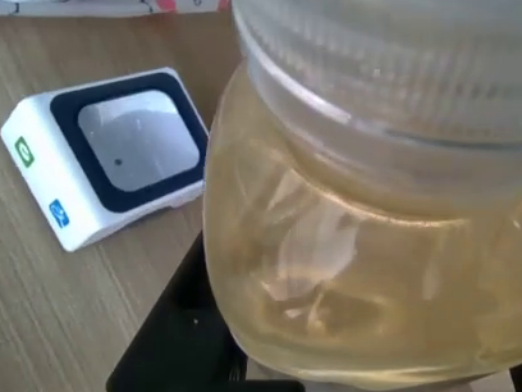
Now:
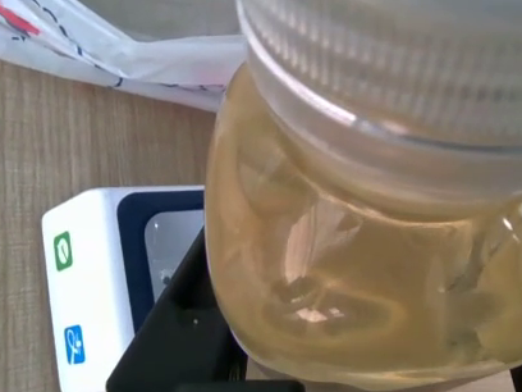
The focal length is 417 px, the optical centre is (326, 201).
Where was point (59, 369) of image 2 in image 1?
[55, 231]
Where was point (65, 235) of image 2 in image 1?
[21, 139]
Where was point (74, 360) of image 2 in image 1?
[63, 224]
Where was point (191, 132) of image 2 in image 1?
[102, 41]
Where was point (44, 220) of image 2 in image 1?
[2, 134]
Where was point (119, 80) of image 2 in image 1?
[16, 6]
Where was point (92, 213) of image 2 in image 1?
[33, 117]
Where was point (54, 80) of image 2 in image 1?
out of view
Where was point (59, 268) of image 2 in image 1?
[27, 165]
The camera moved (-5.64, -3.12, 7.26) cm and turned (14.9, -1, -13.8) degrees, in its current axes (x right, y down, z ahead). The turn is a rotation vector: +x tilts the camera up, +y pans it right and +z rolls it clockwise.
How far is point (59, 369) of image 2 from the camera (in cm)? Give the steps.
Match in image 1: (55, 231)
Lens distortion: small
Corrected for the turn = (55, 231) rotated by (-14.9, 1, 13.8) degrees = (44, 274)
Disparity in y = 274 - 369 = -95 px
Pixels from centre = 274 - 201 = 73 px
Depth = (focal length * move down - pixels from centre * move ahead) / disparity = (417 * (-3.12) - 73 * 7.26) / (-95) = (-1301.04 - 529.98) / (-95) = -1831.02 / (-95) = 19.3 cm
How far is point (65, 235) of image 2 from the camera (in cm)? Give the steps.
Match in image 1: (21, 139)
Lens distortion: small
Corrected for the turn = (21, 139) rotated by (-14.9, 1, 13.8) degrees = (50, 179)
Disparity in y = 179 - 235 = -56 px
Pixels from centre = 179 - 201 = -22 px
Depth = (focal length * move down - pixels from centre * move ahead) / disparity = (417 * (-3.12) - (-22) * 7.26) / (-56) = (-1301.04 - (-159.72)) / (-56) = -1141.32 / (-56) = 20.4 cm
